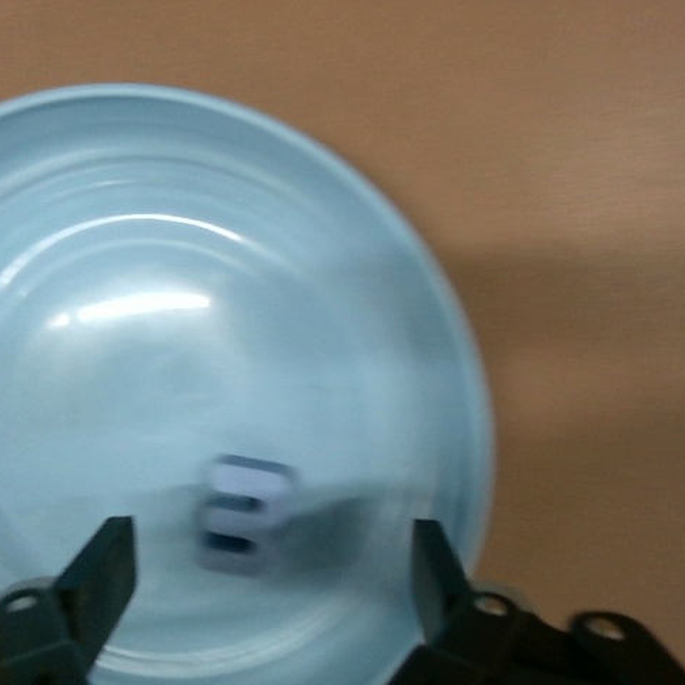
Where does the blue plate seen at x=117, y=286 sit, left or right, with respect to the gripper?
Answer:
Left.
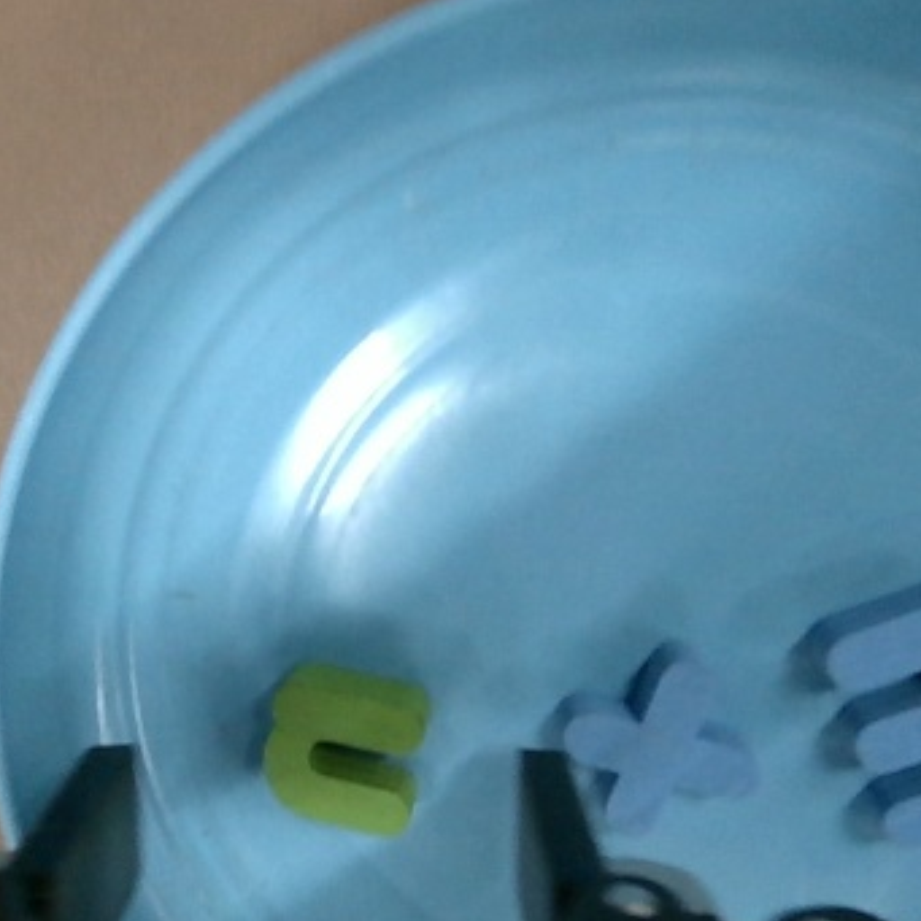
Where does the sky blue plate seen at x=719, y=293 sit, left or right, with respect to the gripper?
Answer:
Right.
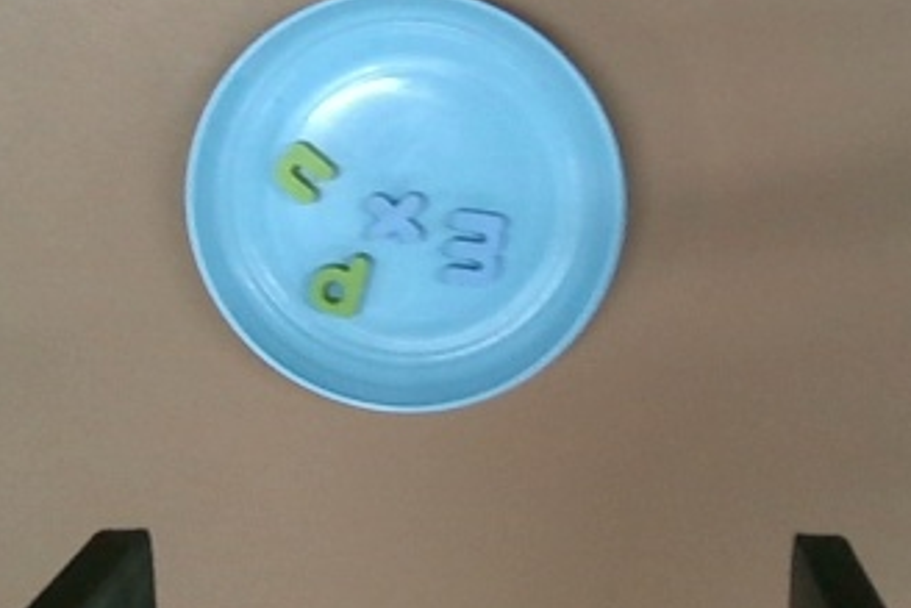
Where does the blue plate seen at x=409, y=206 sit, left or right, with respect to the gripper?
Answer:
Left.
